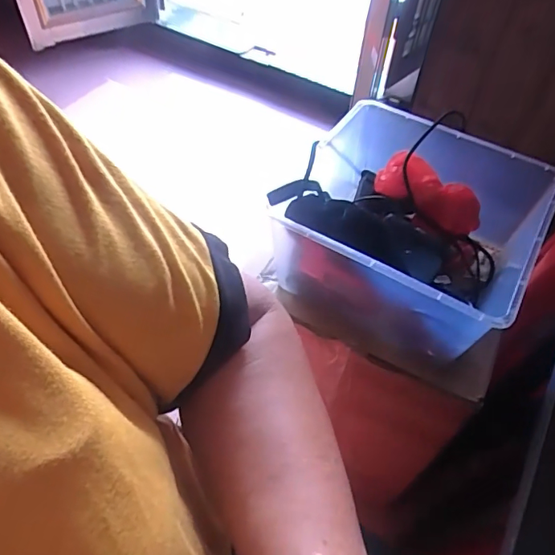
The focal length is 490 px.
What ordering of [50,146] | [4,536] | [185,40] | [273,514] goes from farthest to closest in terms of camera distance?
[185,40], [273,514], [50,146], [4,536]

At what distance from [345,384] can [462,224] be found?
0.29m

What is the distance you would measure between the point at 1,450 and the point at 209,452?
148 mm

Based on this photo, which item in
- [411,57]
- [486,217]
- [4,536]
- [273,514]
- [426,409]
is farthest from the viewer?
[411,57]

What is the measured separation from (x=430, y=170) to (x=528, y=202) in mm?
145

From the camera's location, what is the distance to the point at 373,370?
0.63 m

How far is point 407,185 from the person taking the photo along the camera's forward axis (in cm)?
70.4

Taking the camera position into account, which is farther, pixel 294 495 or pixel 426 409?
pixel 426 409

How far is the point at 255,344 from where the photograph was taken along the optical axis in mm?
279

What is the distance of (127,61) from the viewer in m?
2.10

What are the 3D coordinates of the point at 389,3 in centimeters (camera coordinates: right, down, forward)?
(32.7, -79.7, 145.4)

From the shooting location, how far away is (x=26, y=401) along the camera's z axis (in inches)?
5.70

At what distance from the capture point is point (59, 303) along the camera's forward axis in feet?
0.58

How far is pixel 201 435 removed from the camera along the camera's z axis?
0.28 metres

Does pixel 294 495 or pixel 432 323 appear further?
pixel 432 323

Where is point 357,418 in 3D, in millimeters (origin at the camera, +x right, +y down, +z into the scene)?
(120, 212, 720)

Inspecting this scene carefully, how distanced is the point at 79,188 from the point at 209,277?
3.44 inches

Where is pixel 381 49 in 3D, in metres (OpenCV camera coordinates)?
(0.340, -0.744, 1.623)

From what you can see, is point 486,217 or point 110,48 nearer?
point 486,217

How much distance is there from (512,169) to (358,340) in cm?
32.0

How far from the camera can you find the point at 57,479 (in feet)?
0.47

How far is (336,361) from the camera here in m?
0.64

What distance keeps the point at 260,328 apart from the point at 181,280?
0.07 meters
